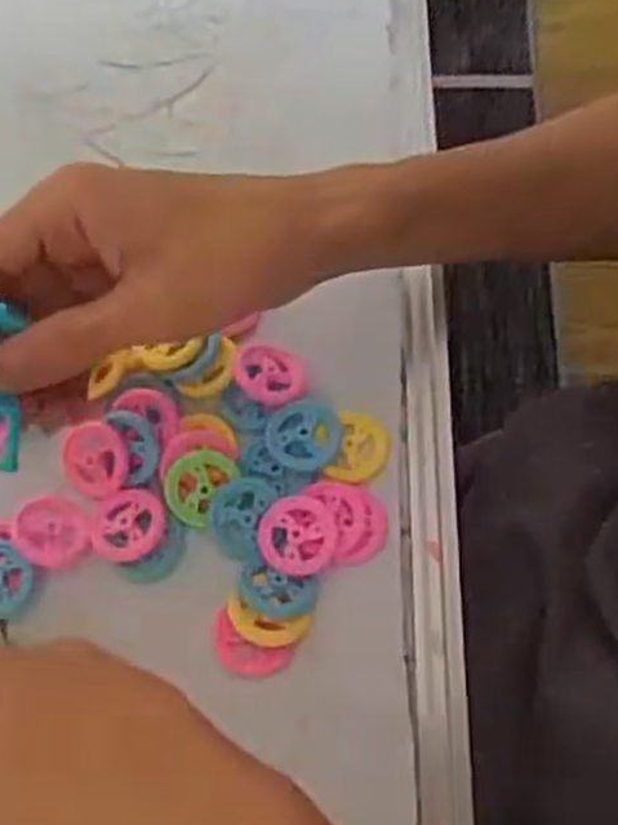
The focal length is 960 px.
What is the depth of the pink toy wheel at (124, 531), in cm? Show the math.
Endpoints: (90, 526), (167, 526)
Real size ≈ 2.9 cm
Size in the image = 167 - 90 = 77 px
Distance = focal length * real size / size in the image = 960 * 2.9 / 77 = 36.2 cm
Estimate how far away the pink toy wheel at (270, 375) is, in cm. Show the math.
Endpoints: (233, 376), (307, 376)
Real size ≈ 2.9 cm
Size in the image = 307 - 233 = 74 px
Distance = focal length * real size / size in the image = 960 * 2.9 / 74 = 37.6 cm
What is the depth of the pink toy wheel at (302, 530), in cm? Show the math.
Endpoints: (301, 493), (300, 577)
Real size ≈ 3.1 cm
Size in the image = sqrt((301 - 300)^2 + (577 - 493)^2) = 84 px
Distance = focal length * real size / size in the image = 960 * 3.1 / 84 = 35.4 cm
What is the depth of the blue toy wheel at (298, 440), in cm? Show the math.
Endpoints: (264, 435), (342, 435)
Real size ≈ 3.1 cm
Size in the image = 342 - 264 = 78 px
Distance = focal length * real size / size in the image = 960 * 3.1 / 78 = 38.2 cm
